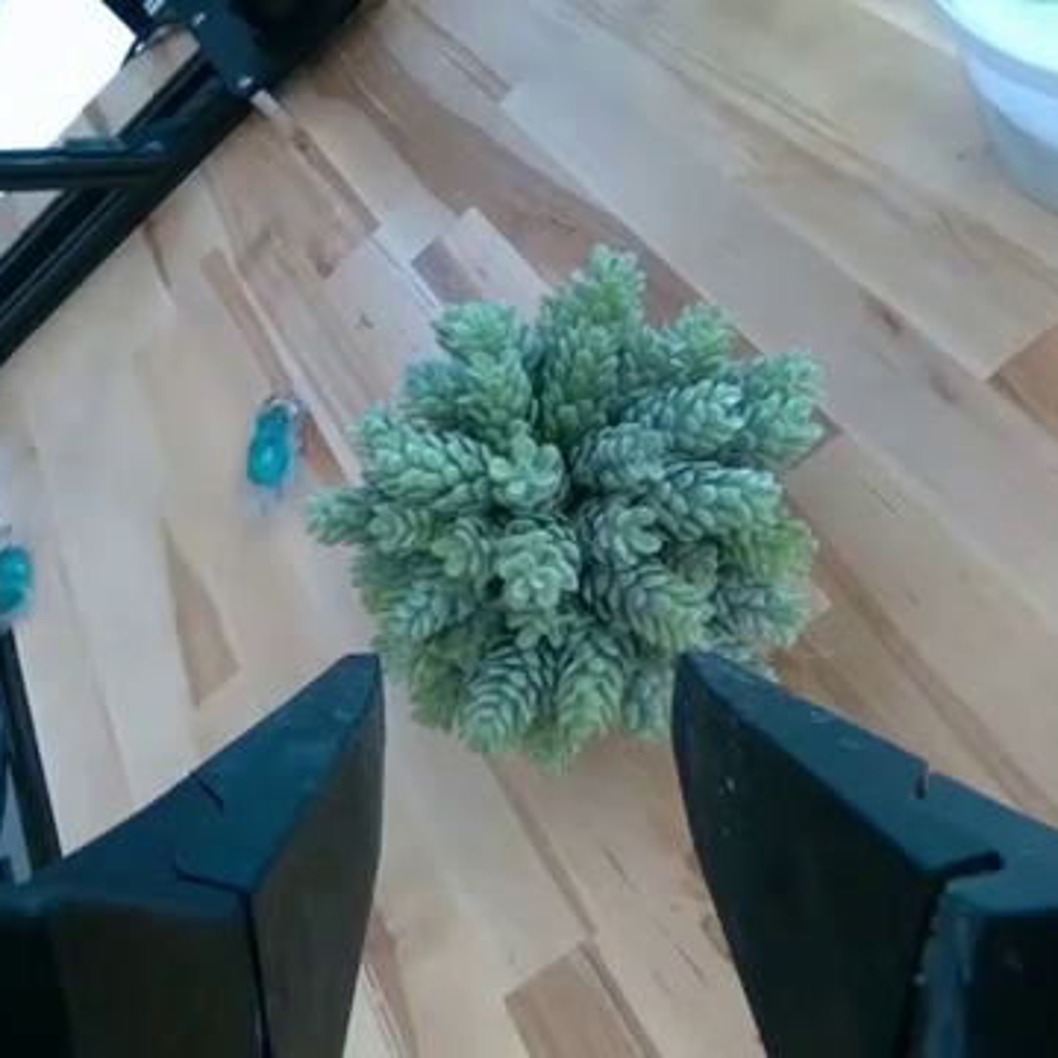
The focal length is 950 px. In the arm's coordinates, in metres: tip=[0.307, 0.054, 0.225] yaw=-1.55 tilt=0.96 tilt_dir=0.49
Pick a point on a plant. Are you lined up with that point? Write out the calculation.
Plant: at (568, 527)
Spot straight below the gripper: (902, 884)
Offset right in the image ≈ -0.046 m
Offset up in the image ≈ 0.080 m
Image right, in the arm's axes = (cos(yaw), sin(yaw)) = (cos(-1.55), sin(-1.55)) = (0.021, -1.000)
Image up, in the arm's axes = (-sin(yaw), cos(yaw)) = (1.000, 0.021)
Move = offset right * image right + offset up * image up = -0.046 * (0.021, -1.000) + 0.080 * (1.000, 0.021) = (0.079, 0.048) m
New position = tip + move = (0.307, 0.054) + (0.079, 0.048) = (0.386, 0.102) m
Distance to move = sqrt(0.079^2 + 0.048^2) = 0.092 m
Lined up (within 0.02 m)? 0.092 >= 0.02, so no
